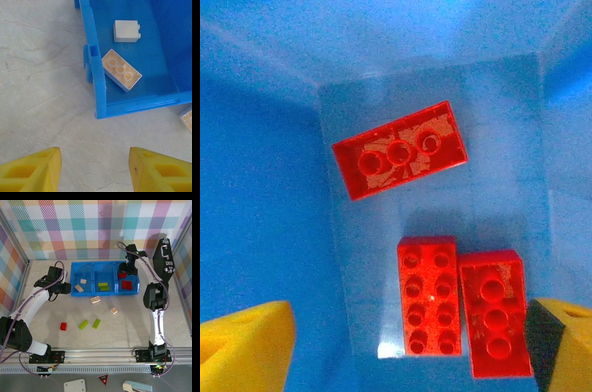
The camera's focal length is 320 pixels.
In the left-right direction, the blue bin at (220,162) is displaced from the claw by 67 mm left.
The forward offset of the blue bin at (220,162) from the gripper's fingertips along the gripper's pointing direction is 38 mm.
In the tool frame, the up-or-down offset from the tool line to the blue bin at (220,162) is 34 mm up.
